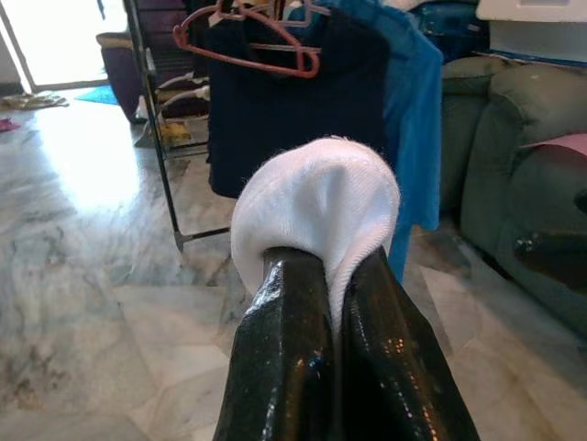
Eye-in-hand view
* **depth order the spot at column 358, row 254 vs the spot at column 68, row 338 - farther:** The spot at column 68, row 338.
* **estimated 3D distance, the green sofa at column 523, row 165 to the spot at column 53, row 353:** 127 cm.
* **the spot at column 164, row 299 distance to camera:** 106 cm.
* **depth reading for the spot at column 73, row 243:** 126 cm.
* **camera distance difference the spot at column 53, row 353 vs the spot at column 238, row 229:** 83 cm.
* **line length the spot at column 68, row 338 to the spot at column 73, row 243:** 42 cm.
